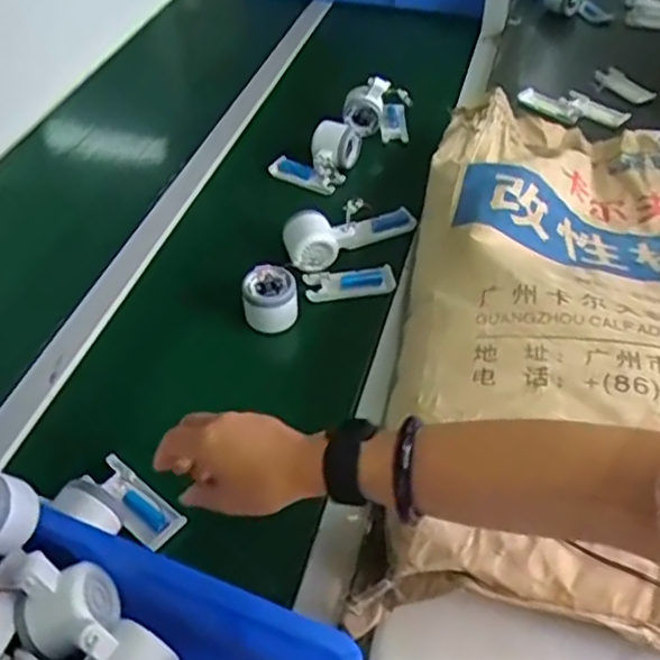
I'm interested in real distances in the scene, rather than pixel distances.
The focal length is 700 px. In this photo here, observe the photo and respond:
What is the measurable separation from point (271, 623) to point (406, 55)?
102.8 centimetres

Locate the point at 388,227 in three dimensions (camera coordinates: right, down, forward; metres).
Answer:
(0.075, -0.130, 0.885)

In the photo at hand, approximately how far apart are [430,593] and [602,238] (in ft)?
1.620

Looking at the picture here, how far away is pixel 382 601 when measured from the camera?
0.532 meters

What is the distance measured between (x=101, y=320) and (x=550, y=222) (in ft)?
1.676

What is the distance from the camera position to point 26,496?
53.2 cm

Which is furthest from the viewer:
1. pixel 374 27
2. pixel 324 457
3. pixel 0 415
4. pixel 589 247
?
pixel 374 27

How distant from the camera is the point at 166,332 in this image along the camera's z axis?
2.579 ft

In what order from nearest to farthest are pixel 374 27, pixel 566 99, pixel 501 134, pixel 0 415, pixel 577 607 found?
pixel 577 607 < pixel 0 415 < pixel 501 134 < pixel 566 99 < pixel 374 27

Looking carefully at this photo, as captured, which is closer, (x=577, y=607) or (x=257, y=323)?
(x=577, y=607)

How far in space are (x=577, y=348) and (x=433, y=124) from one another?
1.736 ft

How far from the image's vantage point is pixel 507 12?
1.274m

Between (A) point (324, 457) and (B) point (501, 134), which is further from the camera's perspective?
(B) point (501, 134)

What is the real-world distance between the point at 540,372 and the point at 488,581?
0.171 metres

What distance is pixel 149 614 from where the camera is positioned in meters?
0.530

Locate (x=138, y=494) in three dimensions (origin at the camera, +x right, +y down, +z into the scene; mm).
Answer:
(-171, 147, 626)

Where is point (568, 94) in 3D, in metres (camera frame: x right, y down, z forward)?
(0.372, -0.366, 1.090)

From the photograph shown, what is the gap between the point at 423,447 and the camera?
43.7 cm

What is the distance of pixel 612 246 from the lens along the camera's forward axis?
80.6 cm

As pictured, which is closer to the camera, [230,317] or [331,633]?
[331,633]

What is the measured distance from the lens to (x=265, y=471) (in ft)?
1.560

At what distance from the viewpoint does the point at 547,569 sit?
509mm

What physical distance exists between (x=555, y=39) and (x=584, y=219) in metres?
0.677
